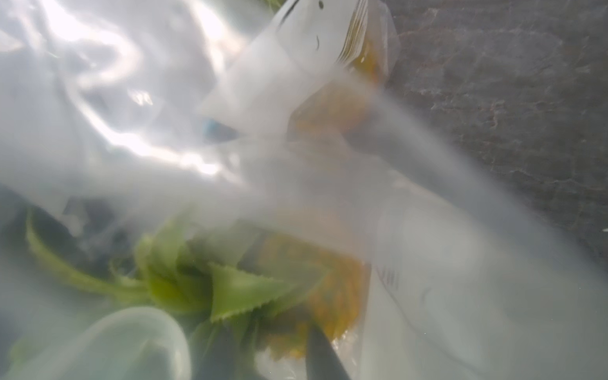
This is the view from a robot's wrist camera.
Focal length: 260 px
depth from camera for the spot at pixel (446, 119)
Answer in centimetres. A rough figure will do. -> Roughly 25cm.
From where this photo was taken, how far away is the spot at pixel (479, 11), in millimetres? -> Roughly 260mm.
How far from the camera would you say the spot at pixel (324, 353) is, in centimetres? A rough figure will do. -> Roughly 8cm.
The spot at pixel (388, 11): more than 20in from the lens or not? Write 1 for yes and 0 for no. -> 0
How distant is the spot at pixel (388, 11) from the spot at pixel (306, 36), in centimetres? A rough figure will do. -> Roughly 20cm.
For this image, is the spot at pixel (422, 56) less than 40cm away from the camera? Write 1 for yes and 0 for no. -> 1
